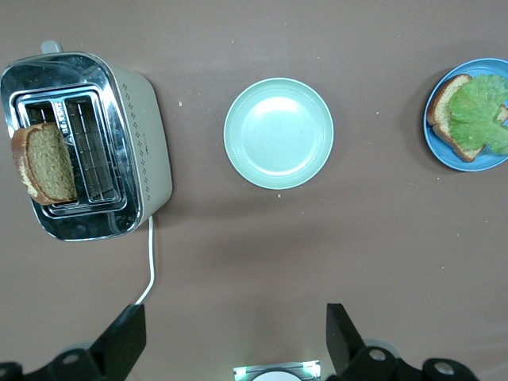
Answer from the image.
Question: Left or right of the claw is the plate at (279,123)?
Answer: Pretty sure it's right.

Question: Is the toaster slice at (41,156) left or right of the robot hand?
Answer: Hmm, left.

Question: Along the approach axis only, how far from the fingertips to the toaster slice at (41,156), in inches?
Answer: That'd be 9.0 in.

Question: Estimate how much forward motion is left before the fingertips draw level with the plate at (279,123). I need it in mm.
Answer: 419 mm or so.

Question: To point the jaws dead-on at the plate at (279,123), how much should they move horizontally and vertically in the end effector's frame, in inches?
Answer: Move the gripper 2.1 in right and 6.1 in up.

